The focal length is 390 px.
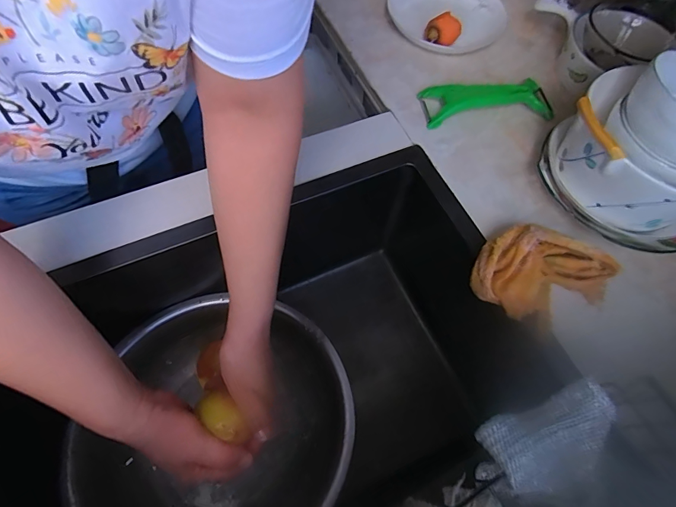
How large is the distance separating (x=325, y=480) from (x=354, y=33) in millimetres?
614

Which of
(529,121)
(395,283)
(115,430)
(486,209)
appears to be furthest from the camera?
(395,283)

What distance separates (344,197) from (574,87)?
35.8cm

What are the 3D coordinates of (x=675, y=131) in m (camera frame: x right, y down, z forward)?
(0.311, -0.113, 0.355)

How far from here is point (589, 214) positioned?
42.5cm

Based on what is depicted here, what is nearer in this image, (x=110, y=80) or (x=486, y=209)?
(x=110, y=80)

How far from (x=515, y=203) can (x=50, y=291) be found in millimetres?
491

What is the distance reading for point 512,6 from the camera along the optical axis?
652 mm

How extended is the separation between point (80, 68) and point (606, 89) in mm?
500

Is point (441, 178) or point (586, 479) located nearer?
point (586, 479)

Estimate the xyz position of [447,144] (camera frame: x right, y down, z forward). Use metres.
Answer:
(0.145, -0.145, 0.509)

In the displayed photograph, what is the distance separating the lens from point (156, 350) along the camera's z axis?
1.818 ft

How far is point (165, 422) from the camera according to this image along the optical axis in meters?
0.35

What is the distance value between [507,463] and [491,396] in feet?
0.92

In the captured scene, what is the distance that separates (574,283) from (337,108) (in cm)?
47.3

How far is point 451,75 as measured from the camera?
1.788 ft

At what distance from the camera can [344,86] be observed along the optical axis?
26.21 inches

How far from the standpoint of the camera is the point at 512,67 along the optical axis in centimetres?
57.5

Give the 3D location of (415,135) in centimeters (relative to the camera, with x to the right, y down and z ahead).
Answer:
(10.3, -15.5, 50.7)

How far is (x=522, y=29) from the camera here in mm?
629

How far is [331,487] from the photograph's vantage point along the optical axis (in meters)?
0.41

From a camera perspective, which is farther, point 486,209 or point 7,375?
point 486,209

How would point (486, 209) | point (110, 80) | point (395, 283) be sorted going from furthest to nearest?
point (395, 283), point (486, 209), point (110, 80)
